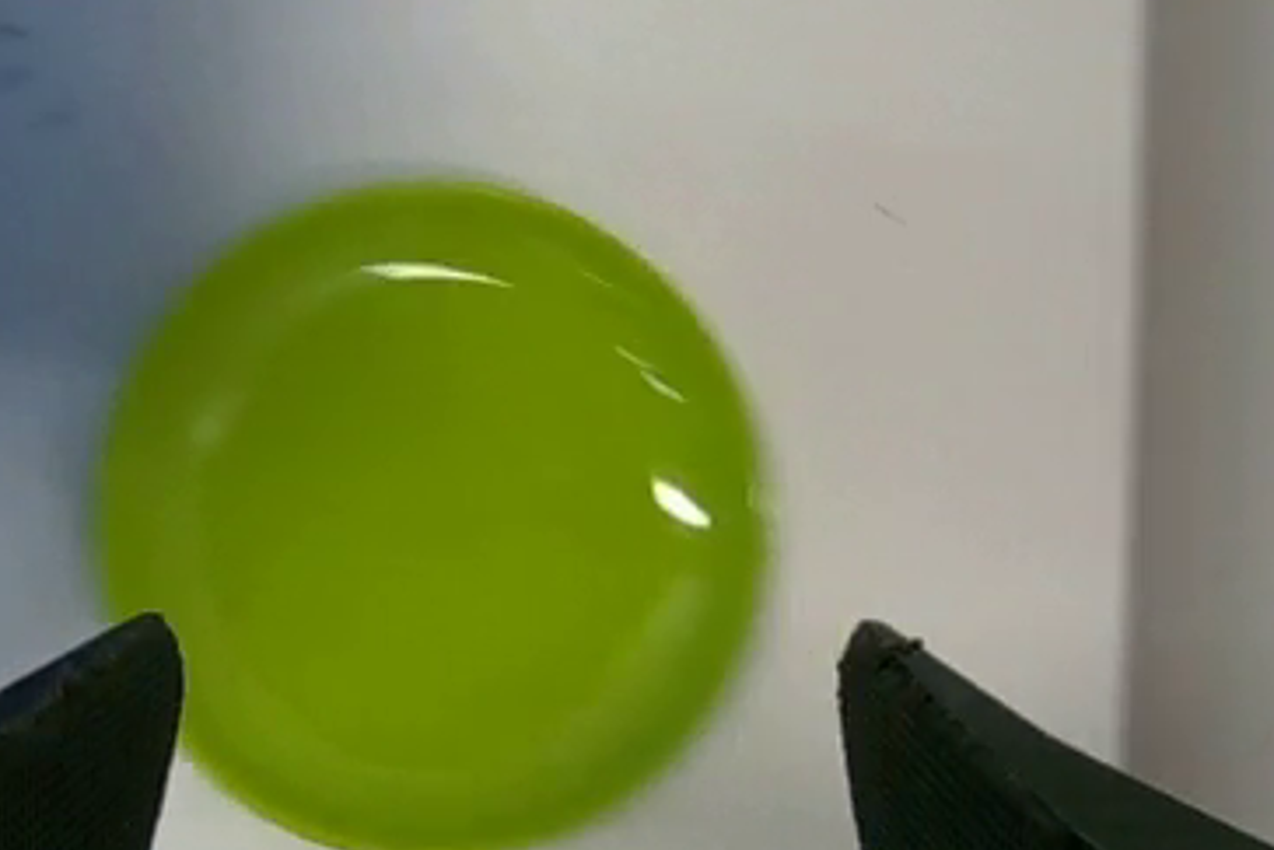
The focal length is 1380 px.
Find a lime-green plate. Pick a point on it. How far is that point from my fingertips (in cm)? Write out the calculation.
Where the fingertips would meet: pixel (505, 649), depth ≈ 14.9 cm
Lime-green plate: pixel (432, 484), depth ≈ 31.6 cm
Ahead = object depth − fingertip depth = 31.6 − 14.9 = 16.7 cm
Right of the fingertips ≈ -2.3 cm
Down from the fingertips ≈ -1.6 cm
Distance = √(ahead² + right² + down²) = √(16.7² + (-2.3)² + (-1.6)²) = 16.9 cm
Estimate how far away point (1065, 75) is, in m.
0.37
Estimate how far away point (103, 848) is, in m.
0.12
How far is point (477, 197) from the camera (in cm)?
32.4
